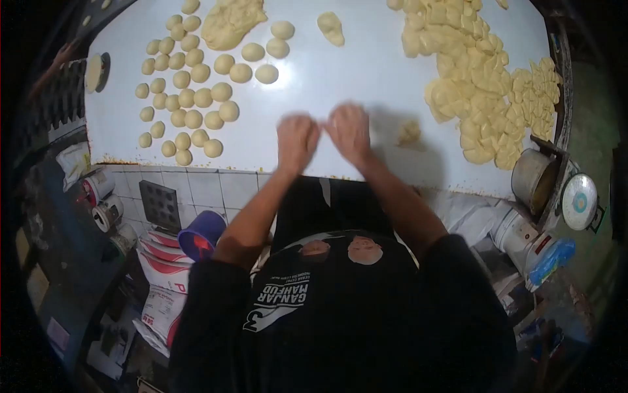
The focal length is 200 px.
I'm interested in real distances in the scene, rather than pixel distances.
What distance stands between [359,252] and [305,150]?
9.56 inches

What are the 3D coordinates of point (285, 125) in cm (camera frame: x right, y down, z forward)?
(-7.5, -14.6, 41.3)

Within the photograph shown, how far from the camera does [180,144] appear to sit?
43.8 cm

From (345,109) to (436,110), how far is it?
0.236 meters

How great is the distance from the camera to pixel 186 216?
152.4 centimetres

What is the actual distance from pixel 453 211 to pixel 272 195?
0.871m

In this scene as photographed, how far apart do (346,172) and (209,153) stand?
14.05 inches

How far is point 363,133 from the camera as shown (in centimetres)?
42.1

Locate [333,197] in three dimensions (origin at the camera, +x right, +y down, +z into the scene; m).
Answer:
(0.071, 0.022, 1.060)

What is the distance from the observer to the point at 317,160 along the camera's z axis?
1.620ft

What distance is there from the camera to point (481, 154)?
1.450 feet

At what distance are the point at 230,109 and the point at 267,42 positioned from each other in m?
0.180

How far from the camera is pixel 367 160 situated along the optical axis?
1.378ft

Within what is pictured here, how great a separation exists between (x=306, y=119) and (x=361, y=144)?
0.430 ft

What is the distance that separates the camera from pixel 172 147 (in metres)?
0.447

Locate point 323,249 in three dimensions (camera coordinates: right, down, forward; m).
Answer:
(0.006, 0.094, 0.333)

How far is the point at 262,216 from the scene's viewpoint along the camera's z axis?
38.6cm

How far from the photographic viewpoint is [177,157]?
0.449m
